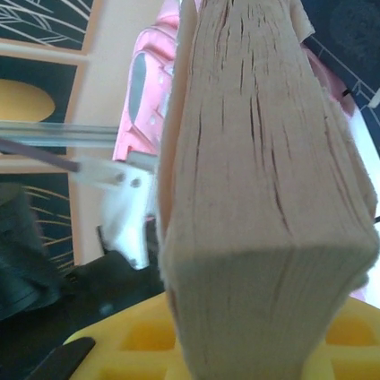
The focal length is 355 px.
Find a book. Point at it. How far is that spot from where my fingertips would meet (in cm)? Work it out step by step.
Where the fingertips would meet: at (247, 299), depth ≈ 9.3 cm
Book: at (259, 129), depth ≈ 5.9 cm
Forward = object depth − fingertip depth = 5.9 − 9.3 = -3.4 cm
Right of the fingertips ≈ 0.1 cm
Down from the fingertips ≈ -4.1 cm
Total distance = √(forward² + right² + down²) = √((-3.4)² + 0.1² + (-4.1)²) = 5.3 cm
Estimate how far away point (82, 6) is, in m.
0.54
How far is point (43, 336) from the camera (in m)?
0.20
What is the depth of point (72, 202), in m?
0.80
